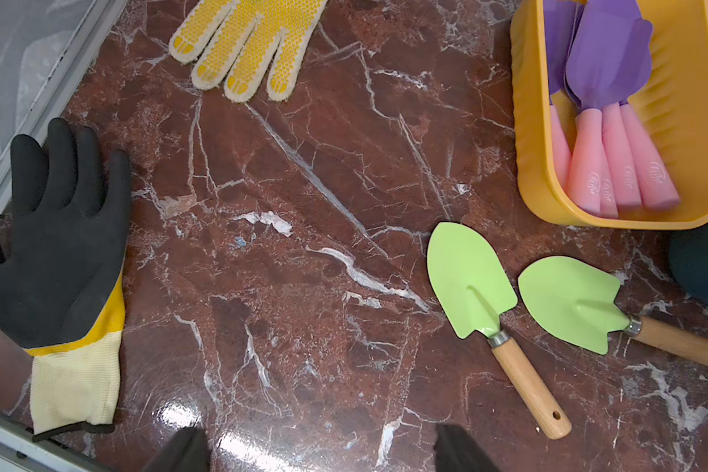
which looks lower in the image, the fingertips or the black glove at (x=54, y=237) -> the fingertips
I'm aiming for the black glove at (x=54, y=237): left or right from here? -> left
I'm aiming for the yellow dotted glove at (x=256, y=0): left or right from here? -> left
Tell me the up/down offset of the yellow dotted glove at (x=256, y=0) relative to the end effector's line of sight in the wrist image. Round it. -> up 4 inches
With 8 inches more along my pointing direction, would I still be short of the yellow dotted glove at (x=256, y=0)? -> yes
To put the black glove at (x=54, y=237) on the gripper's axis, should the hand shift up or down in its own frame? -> down
